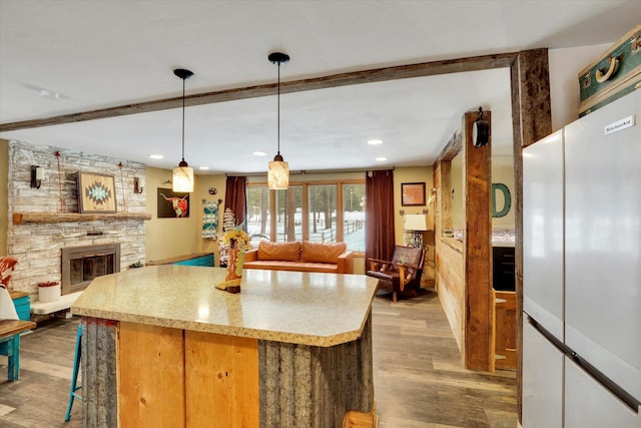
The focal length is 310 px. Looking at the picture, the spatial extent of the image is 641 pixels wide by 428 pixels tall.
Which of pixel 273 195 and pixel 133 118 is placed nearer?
pixel 133 118

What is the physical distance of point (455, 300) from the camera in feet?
11.6

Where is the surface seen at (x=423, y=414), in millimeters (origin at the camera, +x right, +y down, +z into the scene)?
(734, 1432, 2219)

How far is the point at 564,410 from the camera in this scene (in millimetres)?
1208

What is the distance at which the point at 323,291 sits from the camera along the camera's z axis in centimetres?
202

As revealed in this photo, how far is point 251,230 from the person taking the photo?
23.7 ft

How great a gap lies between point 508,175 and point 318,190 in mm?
3705

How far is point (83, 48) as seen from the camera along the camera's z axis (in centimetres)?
176

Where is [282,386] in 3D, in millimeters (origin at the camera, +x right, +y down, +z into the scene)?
(-165, 756, 1362)

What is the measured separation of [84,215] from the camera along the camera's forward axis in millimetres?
4516

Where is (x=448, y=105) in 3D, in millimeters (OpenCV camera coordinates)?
(1109, -940, 2695)

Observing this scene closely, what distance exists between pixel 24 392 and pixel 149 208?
391cm

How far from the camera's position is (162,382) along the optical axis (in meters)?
1.61

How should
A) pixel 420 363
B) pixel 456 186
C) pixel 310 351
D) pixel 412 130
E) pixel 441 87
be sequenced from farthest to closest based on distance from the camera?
pixel 456 186 → pixel 412 130 → pixel 420 363 → pixel 441 87 → pixel 310 351

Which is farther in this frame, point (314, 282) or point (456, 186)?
point (456, 186)

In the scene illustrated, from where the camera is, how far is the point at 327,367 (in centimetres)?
144

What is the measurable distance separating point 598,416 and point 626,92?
50.8 inches

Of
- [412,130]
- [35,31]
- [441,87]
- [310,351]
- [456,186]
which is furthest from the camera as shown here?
[456,186]

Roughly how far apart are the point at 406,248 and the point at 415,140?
7.42ft

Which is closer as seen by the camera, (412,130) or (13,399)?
(13,399)

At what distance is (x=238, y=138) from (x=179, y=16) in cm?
240

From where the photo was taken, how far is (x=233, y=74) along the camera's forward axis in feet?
6.88

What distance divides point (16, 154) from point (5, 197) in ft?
1.80
